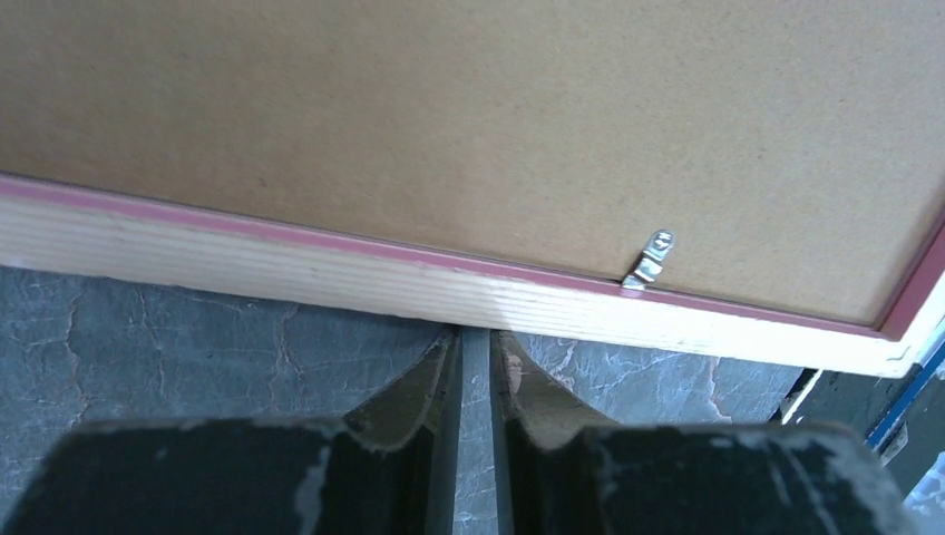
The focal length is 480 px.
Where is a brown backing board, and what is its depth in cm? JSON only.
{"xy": [523, 130], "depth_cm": 12.7}
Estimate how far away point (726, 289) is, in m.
0.17
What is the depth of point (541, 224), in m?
0.14
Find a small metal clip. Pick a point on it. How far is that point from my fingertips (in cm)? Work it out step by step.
Where the fingertips would meet: pixel (473, 329), depth ≈ 14.9 cm
Small metal clip: pixel (648, 266), depth ≈ 15.5 cm
Forward = object depth − fingertip depth = 15.5 − 14.9 = 0.6 cm
Right of the fingertips ≈ 5.6 cm
Down from the fingertips ≈ -1.9 cm
Straight-line distance = √(forward² + right² + down²) = √(0.6² + 5.6² + (-1.9)²) = 5.9 cm
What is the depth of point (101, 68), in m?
0.10
